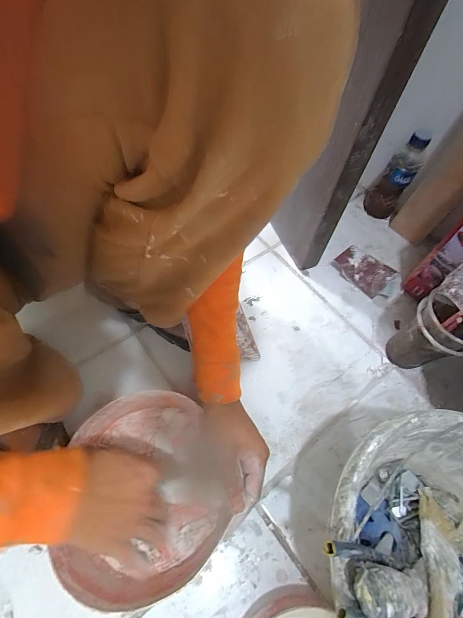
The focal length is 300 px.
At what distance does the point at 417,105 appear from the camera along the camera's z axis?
54.0 cm

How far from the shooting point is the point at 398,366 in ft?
1.646

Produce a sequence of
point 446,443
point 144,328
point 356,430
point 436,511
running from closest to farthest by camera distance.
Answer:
point 446,443 → point 436,511 → point 356,430 → point 144,328

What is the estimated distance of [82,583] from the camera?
0.301 metres

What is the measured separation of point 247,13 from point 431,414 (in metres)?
0.356

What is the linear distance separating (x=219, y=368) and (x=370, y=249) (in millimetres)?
429

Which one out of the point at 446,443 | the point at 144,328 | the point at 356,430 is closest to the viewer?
the point at 446,443

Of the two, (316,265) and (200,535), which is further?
(316,265)

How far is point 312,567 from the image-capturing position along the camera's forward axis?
0.363 meters

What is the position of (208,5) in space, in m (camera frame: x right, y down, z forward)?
(-0.007, -0.092, 0.092)

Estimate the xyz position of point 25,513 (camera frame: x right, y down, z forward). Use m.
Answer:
(-0.159, 0.158, 0.235)

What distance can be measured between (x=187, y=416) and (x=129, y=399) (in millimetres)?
82

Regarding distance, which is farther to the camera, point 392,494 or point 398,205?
point 398,205

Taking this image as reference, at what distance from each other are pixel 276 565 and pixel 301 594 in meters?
0.037

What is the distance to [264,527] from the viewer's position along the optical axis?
378mm

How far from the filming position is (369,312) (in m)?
0.549

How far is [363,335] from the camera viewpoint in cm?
52.6

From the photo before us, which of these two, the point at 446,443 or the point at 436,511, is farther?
the point at 436,511

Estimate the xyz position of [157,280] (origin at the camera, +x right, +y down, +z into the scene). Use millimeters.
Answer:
(-75, -28, 306)

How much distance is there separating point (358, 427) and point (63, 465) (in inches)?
15.29

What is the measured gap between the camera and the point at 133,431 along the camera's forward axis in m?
0.421

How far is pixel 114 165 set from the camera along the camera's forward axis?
157 mm

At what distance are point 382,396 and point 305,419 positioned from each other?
0.422 ft
